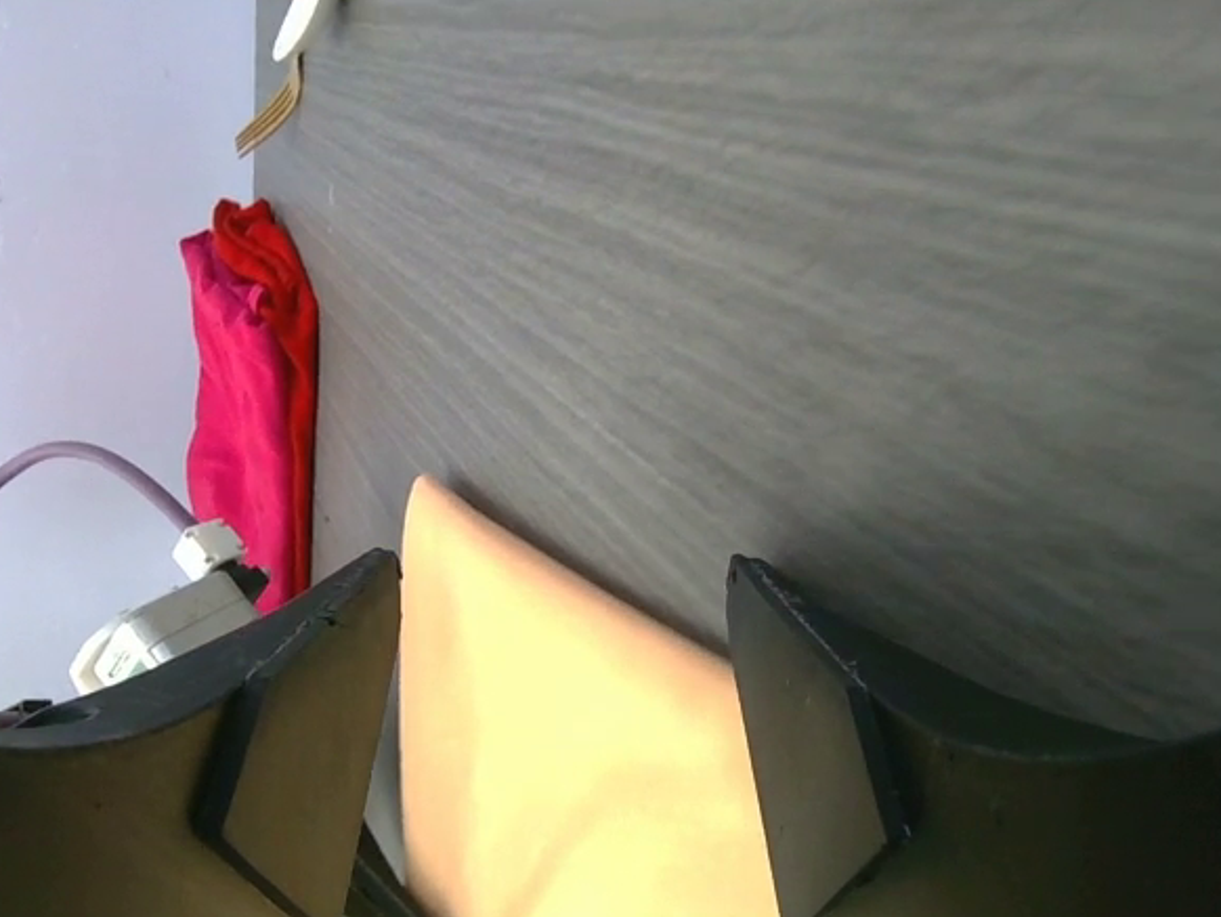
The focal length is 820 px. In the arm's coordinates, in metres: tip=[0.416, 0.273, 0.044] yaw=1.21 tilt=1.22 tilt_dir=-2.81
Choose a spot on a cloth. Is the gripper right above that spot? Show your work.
Cloth: at (584, 832)
Spot straight below the gripper: (700, 561)
Gap right in the image ≈ -0.040 m
Gap up in the image ≈ -0.074 m
Image right, in the arm's axes = (cos(yaw), sin(yaw)) = (cos(1.21), sin(1.21)) = (0.353, 0.936)
Image up, in the arm's axes = (-sin(yaw), cos(yaw)) = (-0.936, 0.353)
Move = gap right × image right + gap up × image up = -0.040 × (0.353, 0.936) + (-0.074) × (-0.936, 0.353) = (0.055, -0.064) m
New position = tip + move = (0.416, 0.273) + (0.055, -0.064) = (0.471, 0.209) m
Length of the move = √(0.055² + (-0.064)²) = 0.084 m
Lined up (within 0.02 m)? 0.084 ≥ 0.02, so no
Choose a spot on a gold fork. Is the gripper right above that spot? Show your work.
Gold fork: at (282, 108)
Spot straight below the gripper: (700, 561)
Gap right in the image ≈ -0.367 m
Gap up in the image ≈ 0.205 m
Image right, in the arm's axes = (cos(yaw), sin(yaw)) = (cos(1.21), sin(1.21)) = (0.353, 0.936)
Image up, in the arm's axes = (-sin(yaw), cos(yaw)) = (-0.936, 0.353)
Move = gap right × image right + gap up × image up = -0.367 × (0.353, 0.936) + 0.205 × (-0.936, 0.353) = (-0.321, -0.271) m
New position = tip + move = (0.416, 0.273) + (-0.321, -0.271) = (0.095, 0.002) m
Length of the move = √((-0.321)² + (-0.271)²) = 0.420 m
Lined up (within 0.02 m)? 0.420 ≥ 0.02, so no
